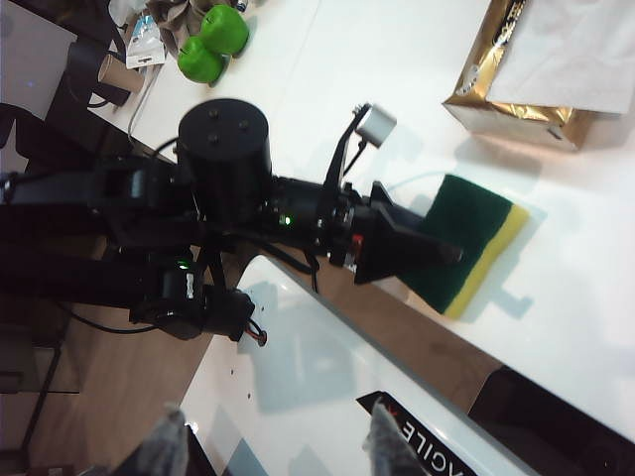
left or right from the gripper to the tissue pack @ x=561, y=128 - right
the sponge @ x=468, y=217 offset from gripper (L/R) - 4.7 inches right
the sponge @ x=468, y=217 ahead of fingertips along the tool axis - 10.0 inches
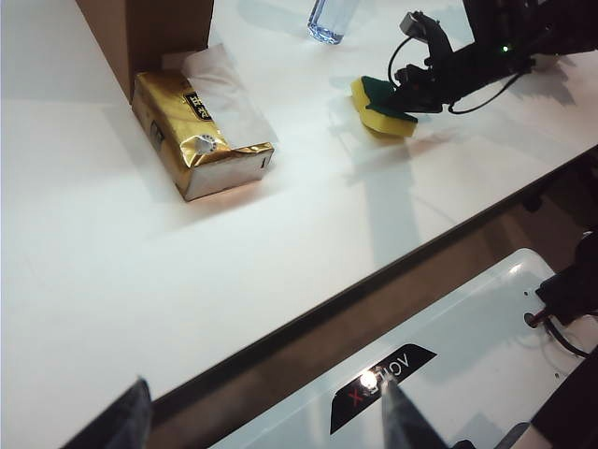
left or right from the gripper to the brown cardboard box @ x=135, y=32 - left
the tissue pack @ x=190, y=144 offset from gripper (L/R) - 4.4 inches left
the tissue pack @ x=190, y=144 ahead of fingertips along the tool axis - 13.5 inches
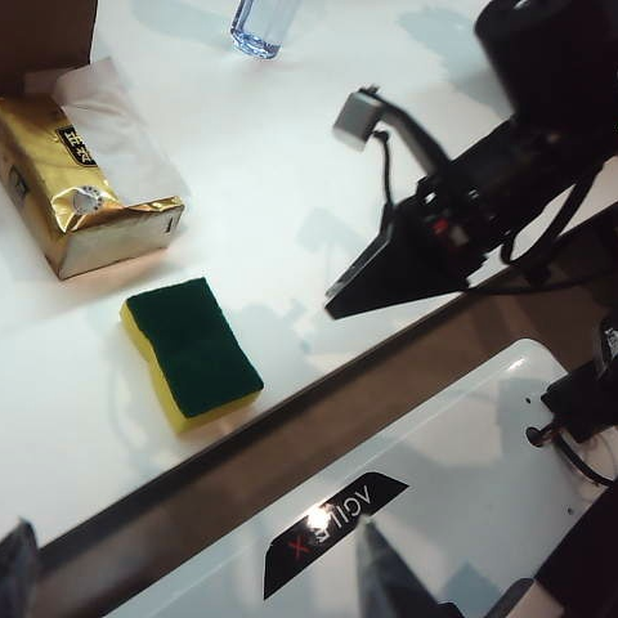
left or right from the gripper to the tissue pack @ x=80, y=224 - left
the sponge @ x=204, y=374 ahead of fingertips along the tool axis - 11.0 inches
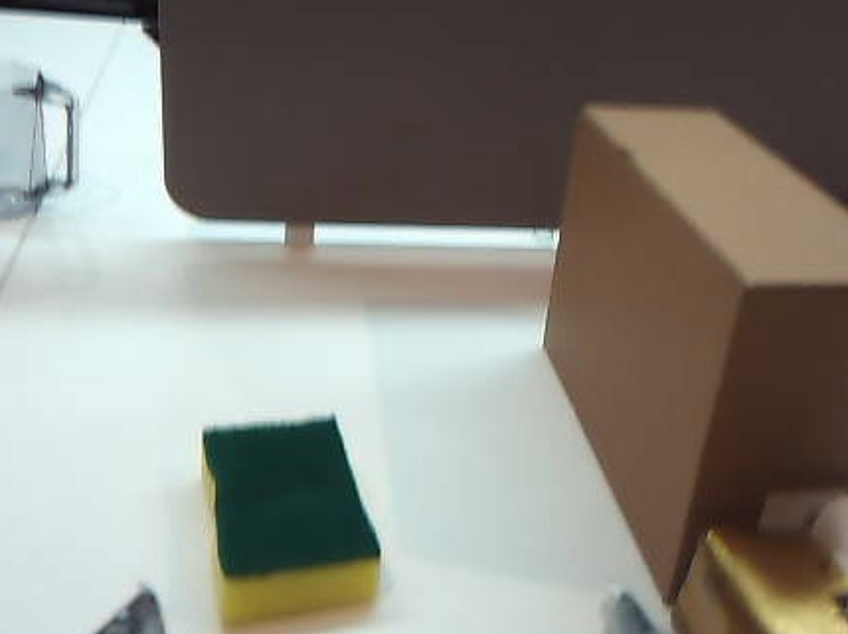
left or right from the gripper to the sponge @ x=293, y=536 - left
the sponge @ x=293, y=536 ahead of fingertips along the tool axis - 9.0 inches
